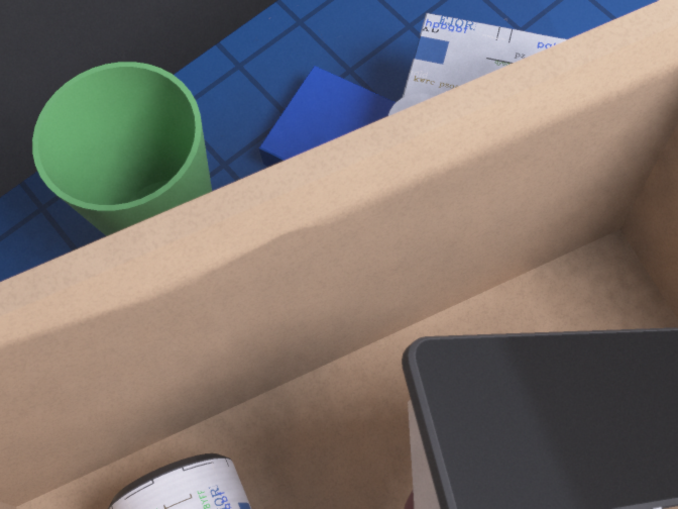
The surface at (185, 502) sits 0.431 m from the camera.
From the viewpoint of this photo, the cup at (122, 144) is 0.530 m away.
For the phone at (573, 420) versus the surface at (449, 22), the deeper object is the surface at (449, 22).
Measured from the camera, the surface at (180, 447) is 0.507 m away.
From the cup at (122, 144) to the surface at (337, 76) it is 0.139 m.
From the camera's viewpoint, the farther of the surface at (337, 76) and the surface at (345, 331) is the surface at (337, 76).
